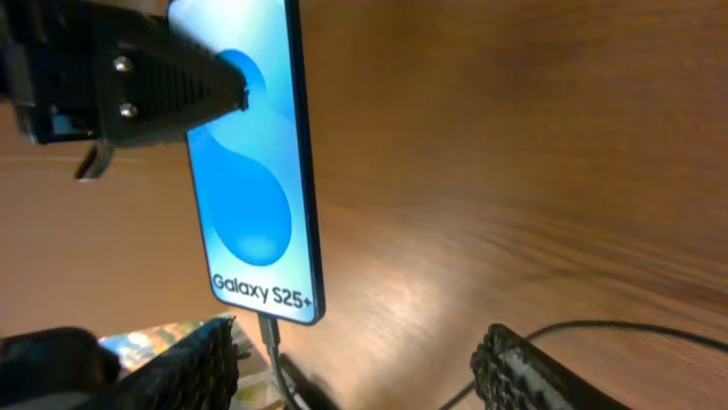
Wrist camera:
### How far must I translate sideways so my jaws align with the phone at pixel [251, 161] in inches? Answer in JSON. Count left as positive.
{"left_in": 2.1}

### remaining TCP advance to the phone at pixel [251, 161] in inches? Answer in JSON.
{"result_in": 3.9}

